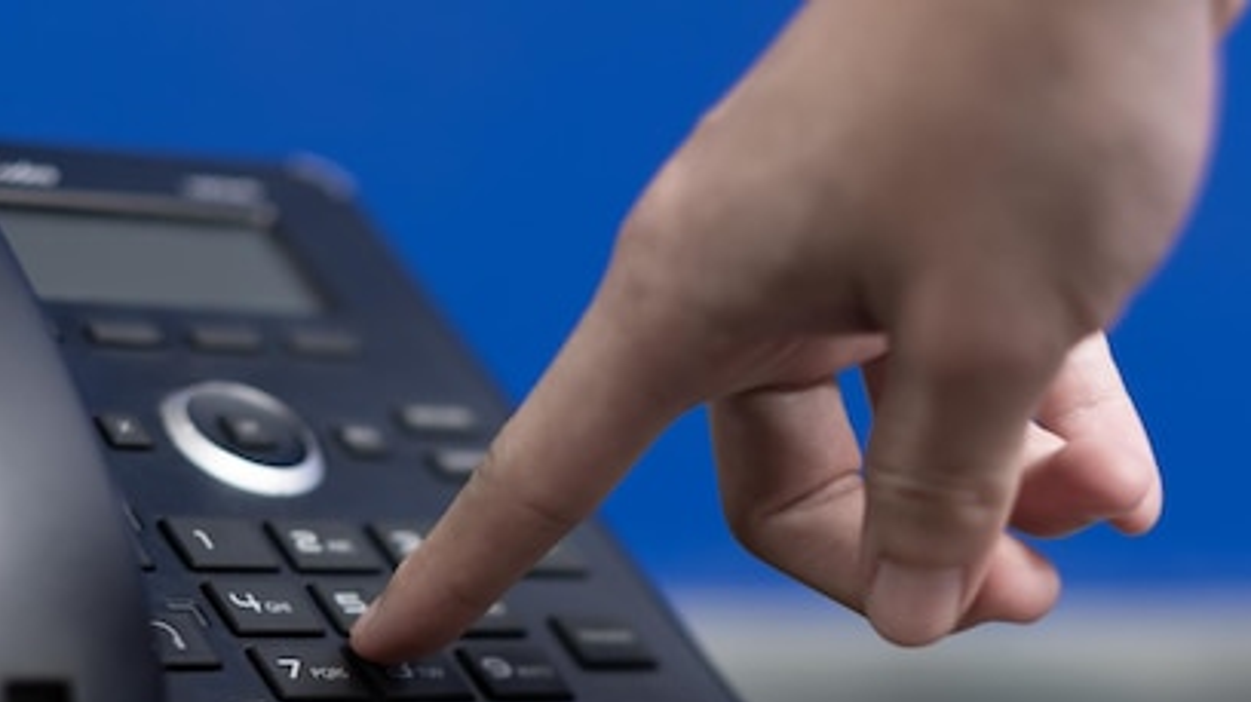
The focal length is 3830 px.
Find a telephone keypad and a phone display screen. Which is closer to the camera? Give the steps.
Telephone keypad: at (412, 694), depth ≈ 52.1 cm
Phone display screen: at (157, 262), depth ≈ 61.8 cm
Comparison: 52.1 < 61.8
Closer: telephone keypad
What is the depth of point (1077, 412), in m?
0.570
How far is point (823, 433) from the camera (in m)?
0.565
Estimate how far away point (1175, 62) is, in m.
0.428
